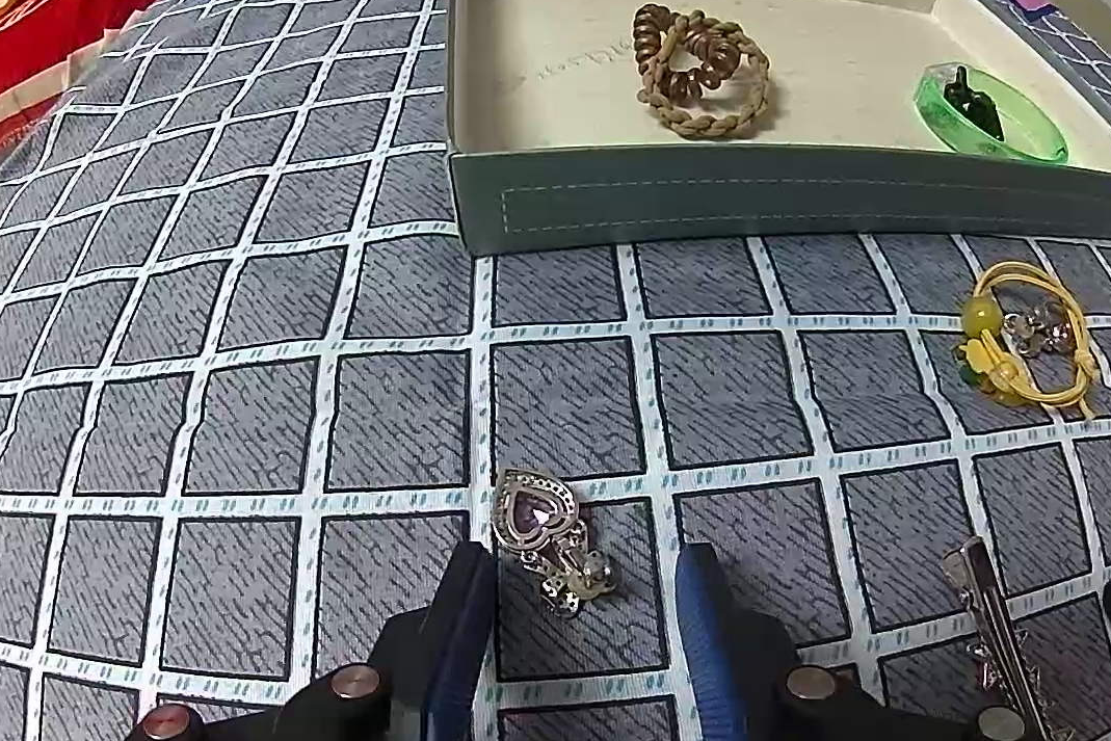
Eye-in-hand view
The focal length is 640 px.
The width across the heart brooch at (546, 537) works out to 0.017 m.
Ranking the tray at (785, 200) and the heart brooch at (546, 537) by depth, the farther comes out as the tray.
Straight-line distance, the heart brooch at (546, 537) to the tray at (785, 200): 0.114 m.
